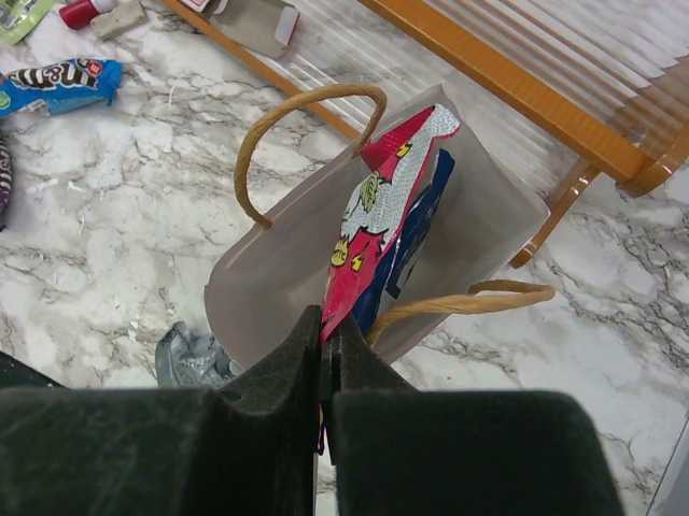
Question: In three-dimensional space, how far apart are pixel (43, 290) and pixel (644, 119)? Report lengths in metres. Answer in a sentence.
Answer: The distance separating pixel (43, 290) and pixel (644, 119) is roughly 0.540 meters.

Question: How far does the camera sit from pixel (545, 89)? Report lengths in metres. Answer in a sentence.
Answer: The camera is separated from pixel (545, 89) by 0.243 meters.

Question: Of pixel (43, 290) and pixel (644, 119), which one is farther from the camera? Answer in a sentence.
Answer: Comparing how far pixel (644, 119) and pixel (43, 290) are from the camera, the farther is pixel (43, 290).

Question: From the viewpoint of this shot, is pixel (598, 357) under 0.7 meters away? (Y/N)
Answer: Y

Question: From where this photo was taken, how far away is pixel (41, 197)? Report lengths in metres. Answer in a sentence.
Answer: Relative to the camera, pixel (41, 197) sits at a depth of 0.422 meters.

